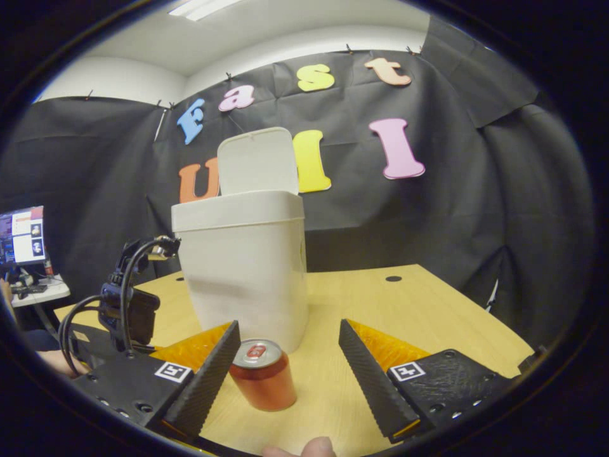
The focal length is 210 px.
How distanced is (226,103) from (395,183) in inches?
40.71

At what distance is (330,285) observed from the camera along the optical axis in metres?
0.61

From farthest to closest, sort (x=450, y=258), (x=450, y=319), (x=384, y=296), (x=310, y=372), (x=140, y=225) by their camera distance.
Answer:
(x=140, y=225) > (x=450, y=258) > (x=384, y=296) > (x=450, y=319) > (x=310, y=372)

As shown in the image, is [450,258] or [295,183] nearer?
[295,183]

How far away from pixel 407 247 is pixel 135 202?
4.725ft

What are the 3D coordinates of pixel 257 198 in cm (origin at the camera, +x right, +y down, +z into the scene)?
(-5.9, -4.3, 24.9)

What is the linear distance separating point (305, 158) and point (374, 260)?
0.53 metres

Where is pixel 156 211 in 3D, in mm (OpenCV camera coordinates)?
(-882, -129, 967)

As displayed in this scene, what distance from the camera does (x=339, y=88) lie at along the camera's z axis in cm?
72.9

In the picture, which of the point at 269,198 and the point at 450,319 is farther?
the point at 450,319

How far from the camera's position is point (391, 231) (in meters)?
0.70

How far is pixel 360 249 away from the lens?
733 mm

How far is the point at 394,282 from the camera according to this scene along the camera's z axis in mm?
553

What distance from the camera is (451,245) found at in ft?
2.11

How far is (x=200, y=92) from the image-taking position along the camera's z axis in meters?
0.98

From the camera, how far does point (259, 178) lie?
0.45 m

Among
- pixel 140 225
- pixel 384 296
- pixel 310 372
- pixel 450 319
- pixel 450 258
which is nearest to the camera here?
pixel 310 372

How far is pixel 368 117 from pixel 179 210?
2.652ft

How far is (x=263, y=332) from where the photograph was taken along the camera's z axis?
10.52 inches

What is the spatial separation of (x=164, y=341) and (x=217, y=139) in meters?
1.03

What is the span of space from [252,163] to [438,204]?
66.9 cm

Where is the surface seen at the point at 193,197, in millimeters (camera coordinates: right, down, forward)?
(-575, -191, 923)
